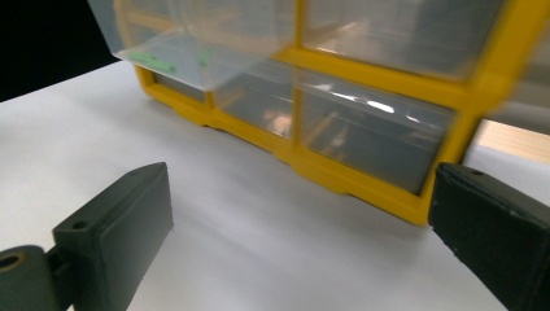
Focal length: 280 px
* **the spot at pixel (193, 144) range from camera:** 12.8 inches
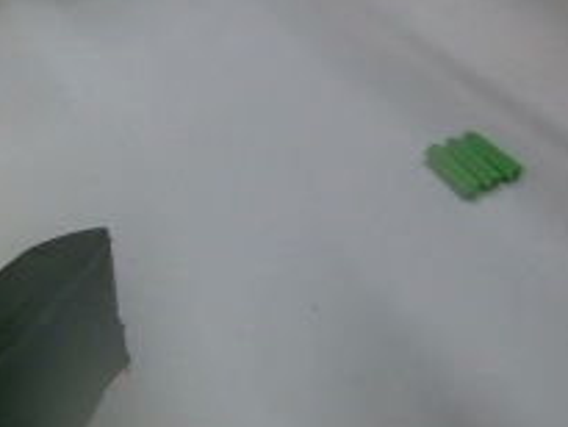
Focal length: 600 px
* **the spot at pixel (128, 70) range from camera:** 11.0 inches
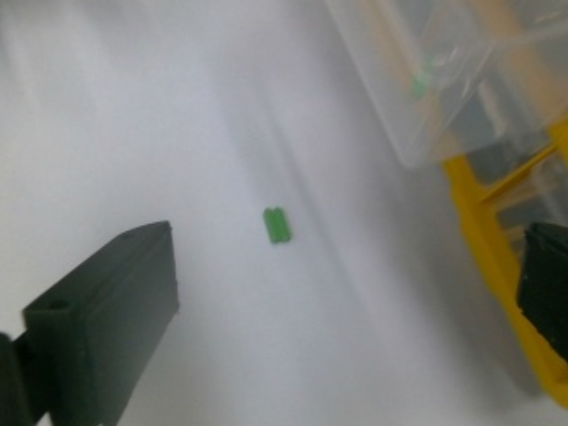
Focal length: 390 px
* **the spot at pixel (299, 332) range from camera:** 10.1 inches
